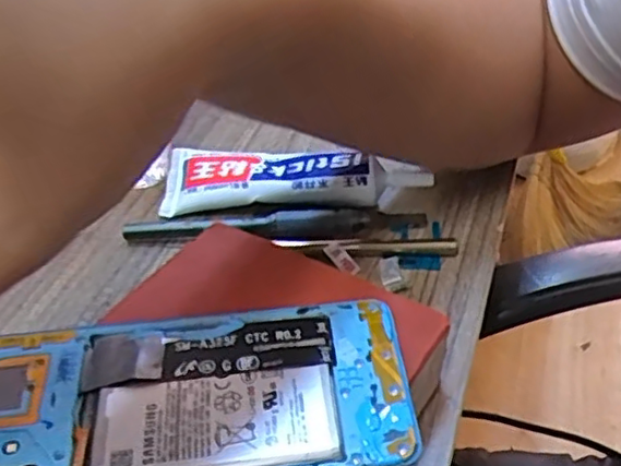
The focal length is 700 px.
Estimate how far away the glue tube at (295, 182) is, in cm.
36.2
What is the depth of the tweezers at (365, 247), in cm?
34.9
